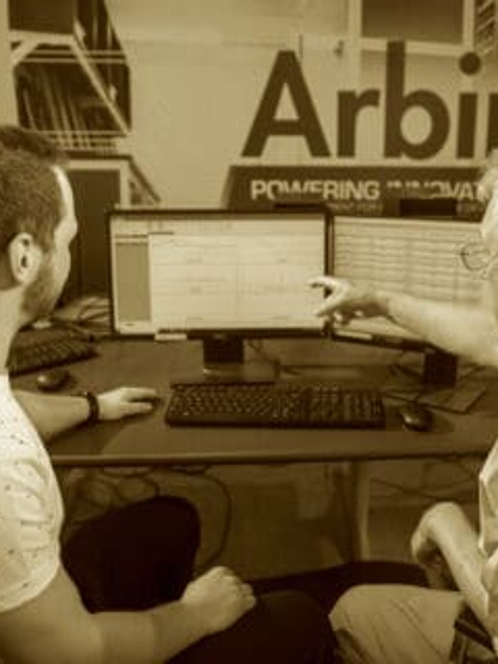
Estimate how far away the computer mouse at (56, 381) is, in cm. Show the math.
Edge pixels: (36, 387), (71, 374)
True span ≈ 9.3 cm
Span in the image = √((71 - 36)² + (387 - 374)²) = 37 px
Focal length ≈ 750 px
Distance = focal length × true span / span in the image = 750 × 9.3 / 37 = 188.5 cm
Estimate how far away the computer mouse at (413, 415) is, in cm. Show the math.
Edge pixels: (399, 417), (433, 417)
True span ≈ 7.7 cm
Span in the image = 433 - 399 = 34 px
Distance = focal length × true span / span in the image = 750 × 7.7 / 34 = 169.9 cm
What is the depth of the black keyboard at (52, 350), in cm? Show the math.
Edge pixels: (8, 362), (94, 344)
True span ≈ 24.7 cm
Span in the image = √((94 - 8)² + (362 - 344)²) = 88 px
Distance = focal length × true span / span in the image = 750 × 24.7 / 88 = 210.5 cm
